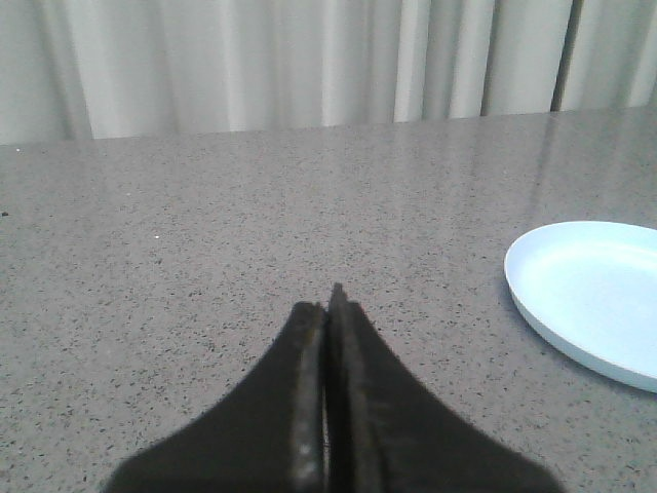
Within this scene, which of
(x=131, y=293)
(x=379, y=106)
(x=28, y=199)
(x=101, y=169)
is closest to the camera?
(x=131, y=293)

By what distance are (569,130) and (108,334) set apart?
0.626 meters

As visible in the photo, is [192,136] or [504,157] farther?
[192,136]

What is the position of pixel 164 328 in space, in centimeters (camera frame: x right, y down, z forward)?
(-11.4, 7.2, 34.9)

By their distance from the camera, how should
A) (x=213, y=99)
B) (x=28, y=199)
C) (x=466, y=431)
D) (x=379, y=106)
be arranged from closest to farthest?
1. (x=466, y=431)
2. (x=28, y=199)
3. (x=213, y=99)
4. (x=379, y=106)

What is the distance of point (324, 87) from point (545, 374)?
50.8 cm

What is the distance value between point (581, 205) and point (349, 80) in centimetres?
35.1

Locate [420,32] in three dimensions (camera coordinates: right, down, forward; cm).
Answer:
(12.2, -25.7, 68.0)

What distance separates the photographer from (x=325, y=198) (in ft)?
1.713

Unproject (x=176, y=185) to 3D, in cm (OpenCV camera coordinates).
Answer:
(-16.8, -4.2, 55.4)

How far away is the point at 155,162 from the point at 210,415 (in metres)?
0.585

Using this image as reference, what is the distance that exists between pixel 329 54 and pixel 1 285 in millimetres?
472

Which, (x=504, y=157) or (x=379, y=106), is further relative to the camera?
(x=379, y=106)

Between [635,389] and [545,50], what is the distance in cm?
57.1

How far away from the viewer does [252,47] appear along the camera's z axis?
26.27 inches

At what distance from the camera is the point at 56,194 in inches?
21.10

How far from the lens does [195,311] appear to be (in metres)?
0.364

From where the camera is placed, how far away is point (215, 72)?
0.674 metres

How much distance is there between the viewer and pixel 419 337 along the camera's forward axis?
33.8 cm

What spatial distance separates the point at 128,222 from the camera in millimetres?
483

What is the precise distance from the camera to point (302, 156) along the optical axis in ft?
2.053

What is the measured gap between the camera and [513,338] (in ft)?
1.107

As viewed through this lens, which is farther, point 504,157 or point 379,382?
point 504,157
